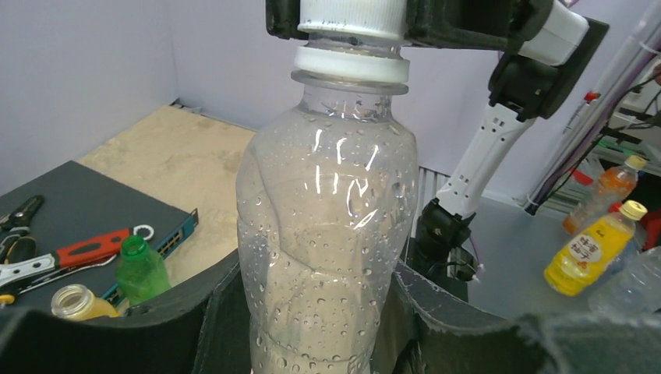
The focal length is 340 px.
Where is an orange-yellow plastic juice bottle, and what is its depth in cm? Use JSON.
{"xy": [577, 266], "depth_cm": 63.6}
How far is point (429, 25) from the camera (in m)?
0.076
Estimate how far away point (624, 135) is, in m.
0.715
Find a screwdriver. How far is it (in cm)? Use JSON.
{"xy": [21, 252], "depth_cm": 47.9}
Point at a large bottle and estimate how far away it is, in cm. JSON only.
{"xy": [326, 188], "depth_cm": 8.3}
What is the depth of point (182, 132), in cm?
86.5
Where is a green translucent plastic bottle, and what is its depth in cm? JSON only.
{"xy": [141, 273], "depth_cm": 43.9}
